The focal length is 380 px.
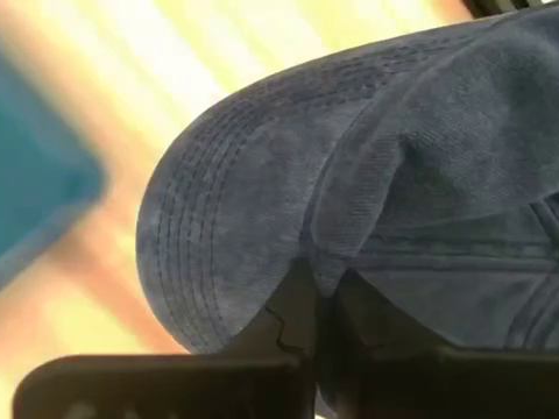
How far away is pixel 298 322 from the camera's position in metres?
0.068

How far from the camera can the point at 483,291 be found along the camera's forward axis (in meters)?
0.121

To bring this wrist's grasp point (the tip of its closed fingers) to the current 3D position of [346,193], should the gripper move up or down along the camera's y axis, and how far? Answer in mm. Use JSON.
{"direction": "up", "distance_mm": 23}

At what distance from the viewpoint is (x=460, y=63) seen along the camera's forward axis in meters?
0.098

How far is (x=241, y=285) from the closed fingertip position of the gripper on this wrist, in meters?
0.024

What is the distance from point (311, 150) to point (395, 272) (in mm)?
46

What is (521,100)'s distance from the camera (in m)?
0.099

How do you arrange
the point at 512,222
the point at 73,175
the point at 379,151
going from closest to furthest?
the point at 379,151, the point at 512,222, the point at 73,175

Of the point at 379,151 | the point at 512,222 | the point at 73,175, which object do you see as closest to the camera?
the point at 379,151

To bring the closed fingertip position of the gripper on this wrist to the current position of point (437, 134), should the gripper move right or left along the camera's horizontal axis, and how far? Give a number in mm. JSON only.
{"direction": "right", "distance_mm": 29}

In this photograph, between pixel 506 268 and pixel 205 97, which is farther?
pixel 205 97

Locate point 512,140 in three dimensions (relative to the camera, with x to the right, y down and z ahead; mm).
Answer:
(64, -19, 102)

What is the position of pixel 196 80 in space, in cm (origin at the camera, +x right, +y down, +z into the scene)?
(-4.6, -7.1, 20.8)

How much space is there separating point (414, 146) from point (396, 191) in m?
0.014

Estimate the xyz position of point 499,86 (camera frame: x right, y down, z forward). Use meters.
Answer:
(0.058, -0.033, 0.099)

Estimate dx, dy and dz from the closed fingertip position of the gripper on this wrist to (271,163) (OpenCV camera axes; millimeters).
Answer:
(-14, -33, 2)

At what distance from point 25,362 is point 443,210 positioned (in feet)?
0.739

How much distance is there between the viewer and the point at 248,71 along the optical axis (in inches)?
8.26

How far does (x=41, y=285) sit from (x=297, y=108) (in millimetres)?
178

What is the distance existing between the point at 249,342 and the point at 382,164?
5.6cm

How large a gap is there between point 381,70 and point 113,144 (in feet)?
0.507

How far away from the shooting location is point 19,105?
0.629 feet

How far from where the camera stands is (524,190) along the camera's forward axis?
105mm

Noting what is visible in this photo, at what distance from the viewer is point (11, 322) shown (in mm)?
202

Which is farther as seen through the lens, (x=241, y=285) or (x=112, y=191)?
(x=112, y=191)

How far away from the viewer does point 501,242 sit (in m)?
0.121
